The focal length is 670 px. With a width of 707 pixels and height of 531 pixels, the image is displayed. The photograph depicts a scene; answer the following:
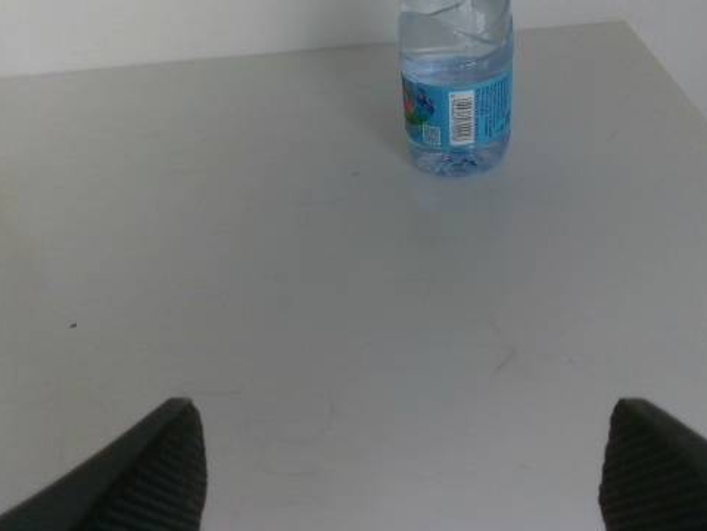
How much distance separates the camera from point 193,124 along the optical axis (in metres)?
0.52

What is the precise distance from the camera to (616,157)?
409mm

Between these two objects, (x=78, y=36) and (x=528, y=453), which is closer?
(x=528, y=453)

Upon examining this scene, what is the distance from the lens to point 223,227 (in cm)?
40.5

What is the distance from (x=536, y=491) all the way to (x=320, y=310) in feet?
0.45

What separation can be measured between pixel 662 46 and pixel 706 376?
1.323 feet

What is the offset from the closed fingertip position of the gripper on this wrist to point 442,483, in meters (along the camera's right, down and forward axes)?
(0.024, 0.051, 0.135)

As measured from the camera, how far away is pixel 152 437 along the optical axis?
9.8cm

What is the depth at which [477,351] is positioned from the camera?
0.30 m

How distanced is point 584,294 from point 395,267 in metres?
0.10

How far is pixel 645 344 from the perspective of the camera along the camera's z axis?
0.29m

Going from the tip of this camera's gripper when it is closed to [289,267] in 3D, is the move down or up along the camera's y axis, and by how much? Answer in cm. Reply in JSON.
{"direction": "up", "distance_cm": 3.0}

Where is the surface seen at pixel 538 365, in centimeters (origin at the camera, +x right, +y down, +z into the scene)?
(8.1, 4.4, 29.1)

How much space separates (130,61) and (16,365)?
38.1cm

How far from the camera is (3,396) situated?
319 millimetres

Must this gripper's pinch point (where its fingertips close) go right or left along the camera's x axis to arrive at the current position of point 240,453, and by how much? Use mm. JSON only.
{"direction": "left", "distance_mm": 56}

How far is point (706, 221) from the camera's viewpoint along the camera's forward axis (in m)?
0.35

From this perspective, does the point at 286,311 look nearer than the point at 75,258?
Yes

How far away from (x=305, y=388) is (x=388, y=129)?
239 mm

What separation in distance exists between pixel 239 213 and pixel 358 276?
0.10 meters

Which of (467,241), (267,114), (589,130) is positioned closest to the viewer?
(467,241)

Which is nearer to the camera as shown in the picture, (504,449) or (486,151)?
(504,449)

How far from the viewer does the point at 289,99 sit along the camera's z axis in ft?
1.76

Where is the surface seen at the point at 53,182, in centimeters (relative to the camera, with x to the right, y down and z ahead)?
(-20.8, -5.8, 47.1)

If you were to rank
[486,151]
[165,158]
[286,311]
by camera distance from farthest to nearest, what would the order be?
[165,158] → [486,151] → [286,311]

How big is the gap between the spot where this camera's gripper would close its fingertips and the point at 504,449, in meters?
0.16

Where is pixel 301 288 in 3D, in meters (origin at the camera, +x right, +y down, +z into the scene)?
(-0.028, 0.012, 0.351)
